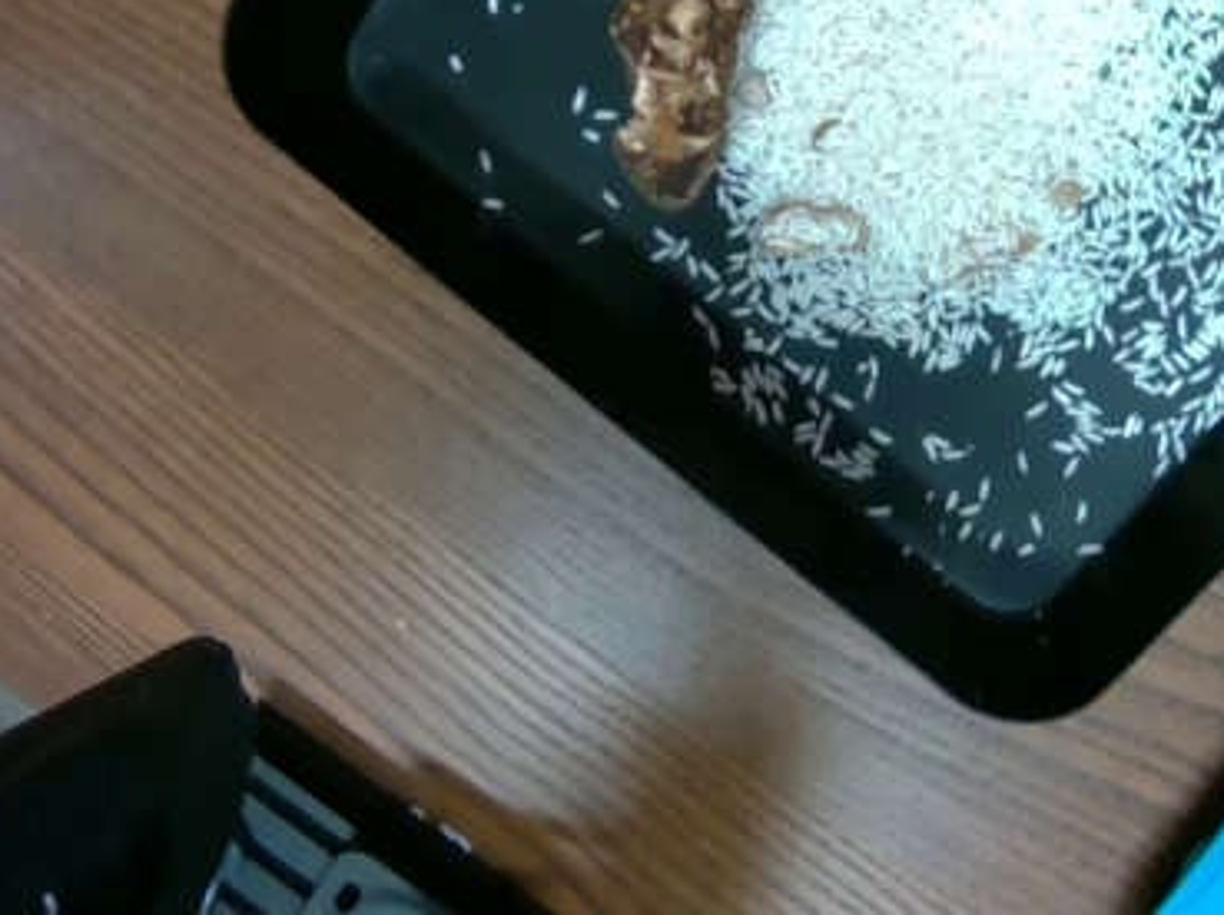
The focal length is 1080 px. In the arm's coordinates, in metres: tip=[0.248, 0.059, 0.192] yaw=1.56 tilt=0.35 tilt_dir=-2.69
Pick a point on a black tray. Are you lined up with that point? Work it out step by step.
Black tray: pixel (1023, 638)
Going straight down, the gripper lands at: (881, 343)
Gap right in the picture ≈ 0.040 m
Gap up in the picture ≈ -0.078 m
Picture right, in the arm's axes = (cos(yaw), sin(yaw)) = (cos(1.56), sin(1.56)) = (0.011, 1.000)
Picture up, in the arm's axes = (-sin(yaw), cos(yaw)) = (-1.000, 0.011)
Move = gap right · picture right + gap up · picture up = 0.040 · (0.011, 1.000) + (-0.078) · (-1.000, 0.011) = (0.078, 0.039) m
Target = tip + move = (0.248, 0.059) + (0.078, 0.039) = (0.326, 0.098) m
Length of the move = √(0.078² + 0.039²) = 0.087 m
Lined up (within 0.02 m)? 0.087 ≥ 0.02, so no
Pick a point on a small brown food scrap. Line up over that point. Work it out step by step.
Small brown food scrap: pixel (684, 8)
Going straight down, the gripper lands at: (881, 343)
Gap right in the picture ≈ -0.047 m
Gap up in the picture ≈ 0.083 m
Picture right, in the arm's axes = (cos(yaw), sin(yaw)) = (cos(1.56), sin(1.56)) = (0.011, 1.000)
Picture up, in the arm's axes = (-sin(yaw), cos(yaw)) = (-1.000, 0.011)
Move = gap right · picture right + gap up · picture up = -0.047 · (0.011, 1.000) + 0.083 · (-1.000, 0.011) = (-0.084, -0.046) m
Target = tip + move = (0.248, 0.059) + (-0.084, -0.046) = (0.164, 0.013) m
Length of the move = √((-0.084)² + (-0.046)²) = 0.096 m
Lined up before moving (within 0.02 m)? 0.096 ≥ 0.02, so no
